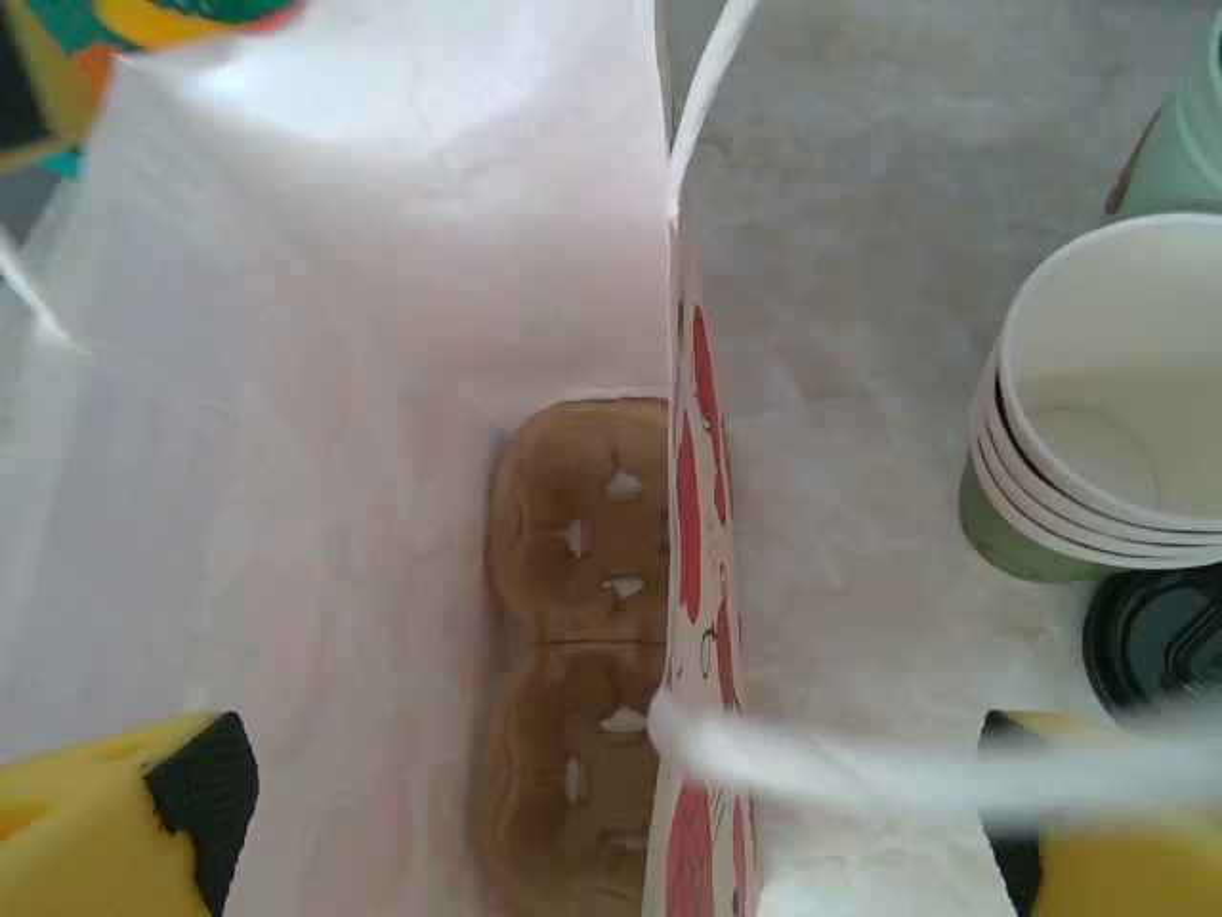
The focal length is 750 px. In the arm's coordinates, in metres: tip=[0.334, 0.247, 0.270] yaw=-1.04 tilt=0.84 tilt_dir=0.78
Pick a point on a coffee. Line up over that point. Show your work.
Coffee: pixel (1152, 640)
Where the gripper would land: (771, 747)
Offset right in the image ≈ 0.150 m
Offset up in the image ≈ 0.037 m
Image right, in the arm's axes = (cos(yaw), sin(yaw)) = (cos(-1.04), sin(-1.04)) = (0.506, -0.862)
Image up, in the arm's axes = (-sin(yaw), cos(yaw)) = (0.862, 0.506)
Move = offset right × image right + offset up × image up = 0.150 × (0.506, -0.862) + 0.037 × (0.862, 0.506) = (0.108, -0.111) m
New position = tip + move = (0.334, 0.247) + (0.108, -0.111) = (0.442, 0.136) m
Distance to move = √(0.108² + (-0.111)²) = 0.155 m
Lined up to begin with (within 0.02 m)? 0.155 ≥ 0.02, so no
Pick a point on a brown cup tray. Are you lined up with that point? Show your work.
Brown cup tray: pixel (573, 612)
Where the gripper would land: (771, 747)
Offset right in the image ≈ -0.081 m
Offset up in the image ≈ 0.058 m
Image right, in the arm's axes = (cos(yaw), sin(yaw)) = (cos(-1.04), sin(-1.04)) = (0.506, -0.862)
Image up, in the arm's axes = (-sin(yaw), cos(yaw)) = (0.862, 0.506)
Move = offset right × image right + offset up × image up = -0.081 × (0.506, -0.862) + 0.058 × (0.862, 0.506) = (0.009, 0.099) m
New position = tip + move = (0.334, 0.247) + (0.009, 0.099) = (0.343, 0.346) m
Distance to move = √(0.009² + 0.099²) = 0.099 m
Lined up (within 0.02 m)? 0.099 ≥ 0.02, so no
